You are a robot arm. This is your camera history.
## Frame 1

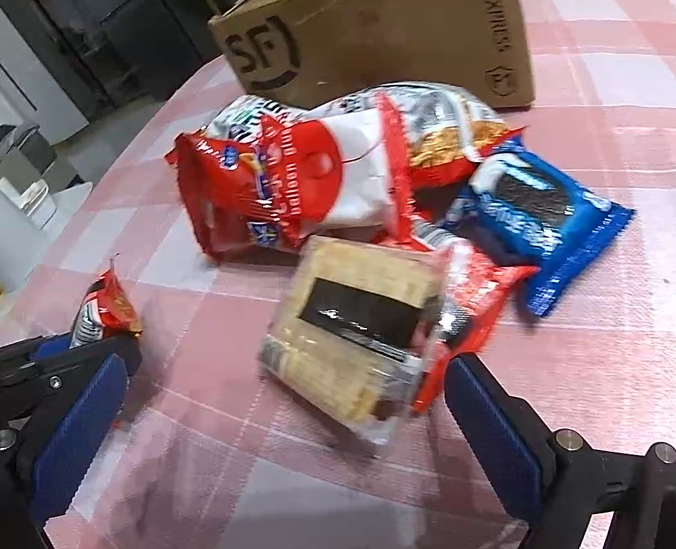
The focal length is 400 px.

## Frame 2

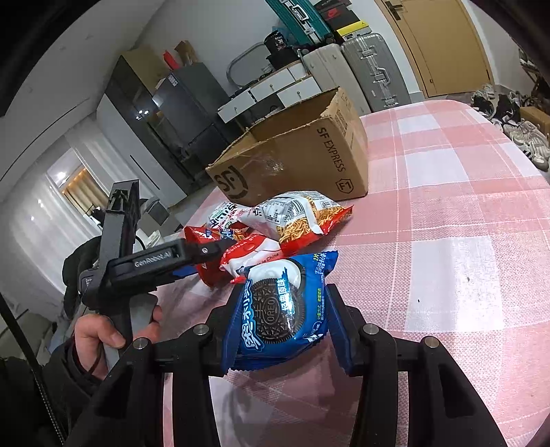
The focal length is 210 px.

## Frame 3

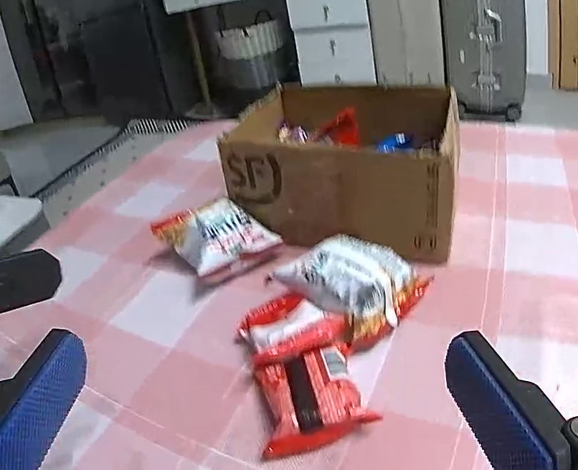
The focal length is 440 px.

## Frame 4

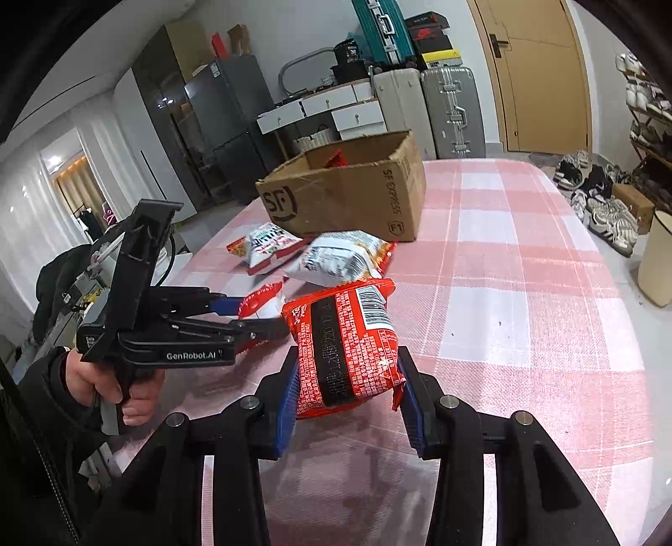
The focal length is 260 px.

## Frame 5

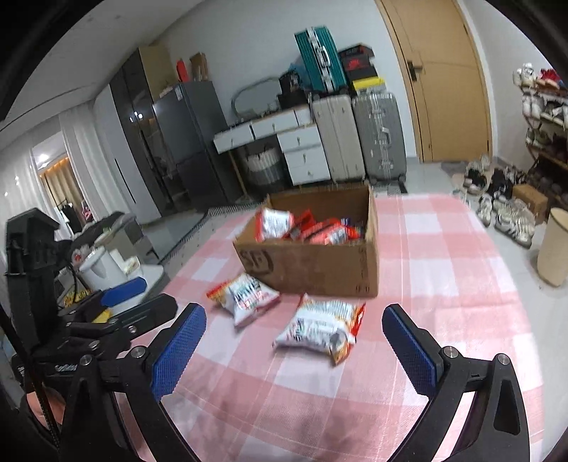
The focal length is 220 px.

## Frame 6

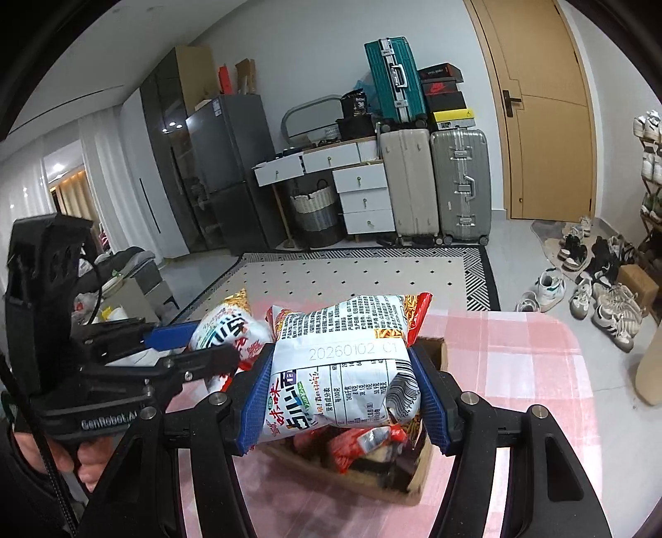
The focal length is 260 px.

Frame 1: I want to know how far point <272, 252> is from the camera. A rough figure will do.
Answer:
About 24 centimetres.
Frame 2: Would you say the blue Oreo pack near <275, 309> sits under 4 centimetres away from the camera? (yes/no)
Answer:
No.
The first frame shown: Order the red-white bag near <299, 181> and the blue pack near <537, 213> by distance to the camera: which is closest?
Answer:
The blue pack.
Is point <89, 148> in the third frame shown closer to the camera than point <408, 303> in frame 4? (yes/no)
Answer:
No.
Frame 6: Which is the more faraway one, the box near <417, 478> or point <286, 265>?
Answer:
Point <286, 265>.
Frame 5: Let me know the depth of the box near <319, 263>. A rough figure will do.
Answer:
About 31 centimetres.
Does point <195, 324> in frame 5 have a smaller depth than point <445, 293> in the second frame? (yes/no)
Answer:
Yes.
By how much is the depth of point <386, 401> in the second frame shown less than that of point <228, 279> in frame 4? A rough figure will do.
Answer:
35 centimetres.
